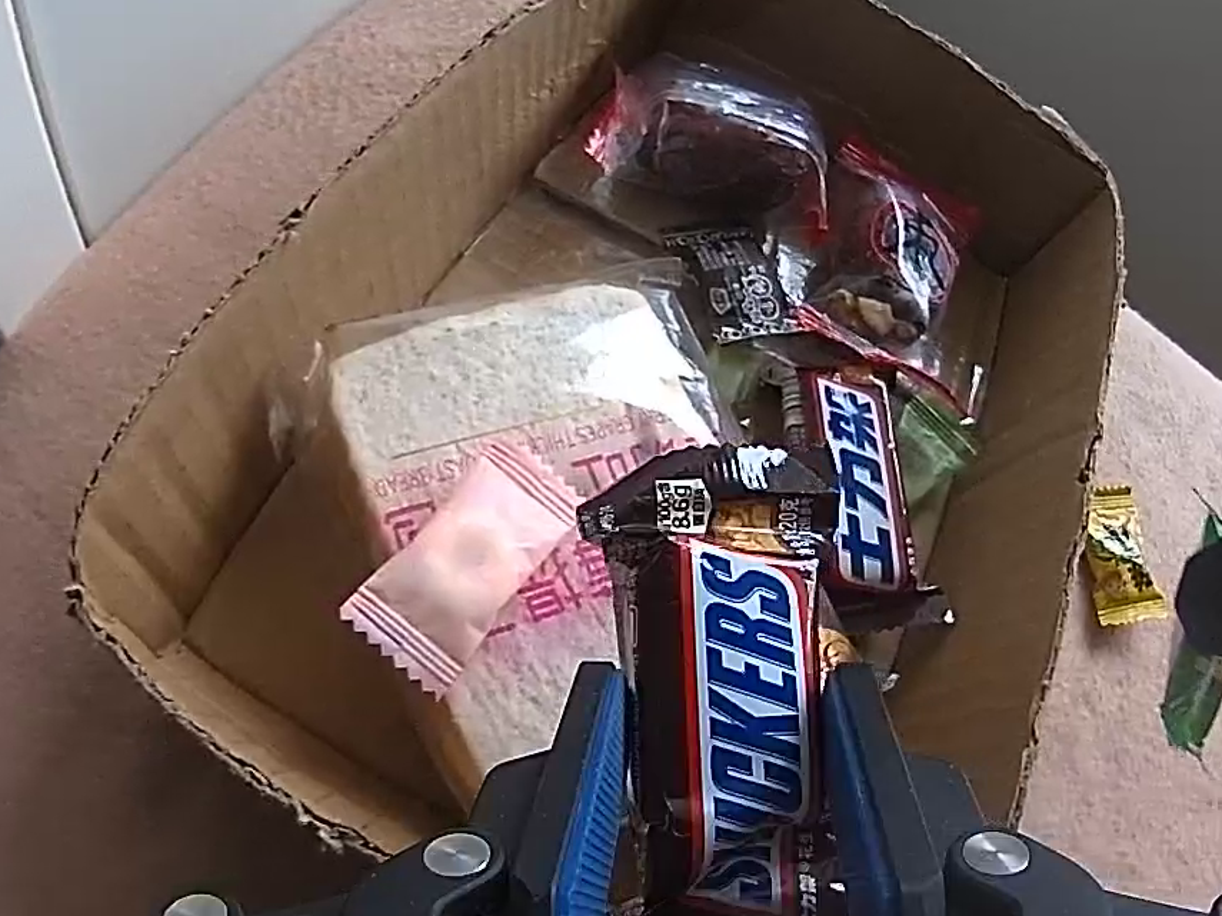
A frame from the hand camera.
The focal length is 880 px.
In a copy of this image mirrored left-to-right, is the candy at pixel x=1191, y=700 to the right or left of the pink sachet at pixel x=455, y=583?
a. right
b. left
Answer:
b. left
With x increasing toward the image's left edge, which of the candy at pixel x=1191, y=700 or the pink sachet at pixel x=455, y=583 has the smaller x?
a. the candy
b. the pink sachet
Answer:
a. the candy
